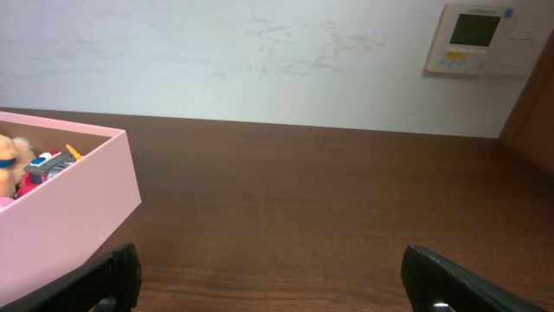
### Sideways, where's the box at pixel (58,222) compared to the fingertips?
7.4 inches to the left

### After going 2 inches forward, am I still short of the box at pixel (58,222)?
yes

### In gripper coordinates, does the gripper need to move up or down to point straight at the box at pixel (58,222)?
down

